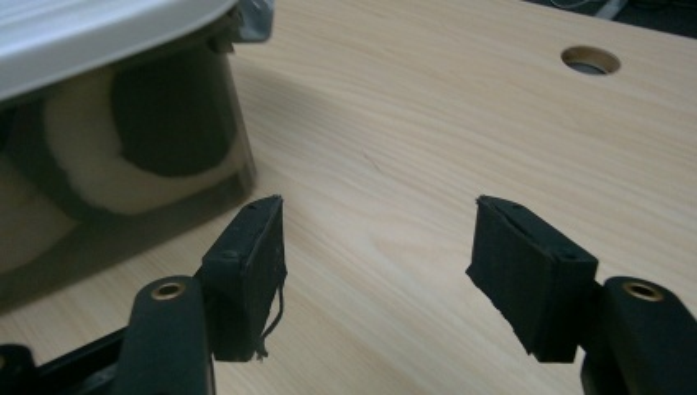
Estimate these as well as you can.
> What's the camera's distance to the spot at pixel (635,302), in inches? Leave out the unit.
2.5
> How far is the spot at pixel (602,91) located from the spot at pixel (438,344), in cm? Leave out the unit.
26.4
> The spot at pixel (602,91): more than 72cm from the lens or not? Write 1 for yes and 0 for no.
0
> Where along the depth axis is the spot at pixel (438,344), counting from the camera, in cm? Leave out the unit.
18.2
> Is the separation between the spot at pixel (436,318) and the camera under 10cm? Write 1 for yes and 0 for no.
0
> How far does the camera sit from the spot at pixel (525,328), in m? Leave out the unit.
0.078
